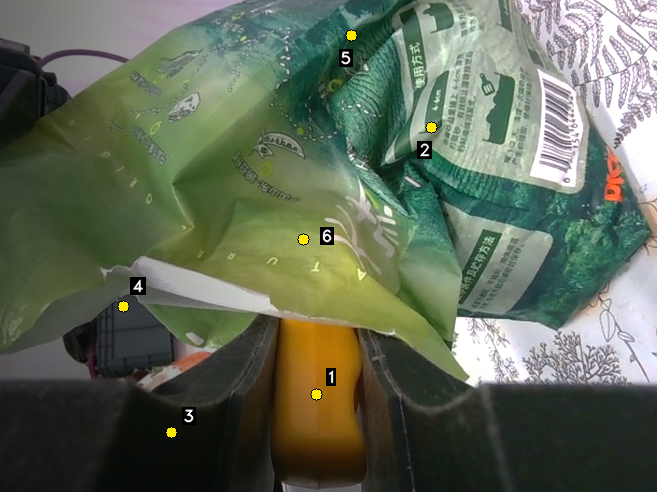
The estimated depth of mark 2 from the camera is 0.136 m.
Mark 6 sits 0.122 m from the camera.
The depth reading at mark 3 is 0.045 m.
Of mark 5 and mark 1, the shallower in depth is mark 1.
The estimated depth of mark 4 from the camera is 2.153 m.
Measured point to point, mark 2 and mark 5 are 0.042 m apart.
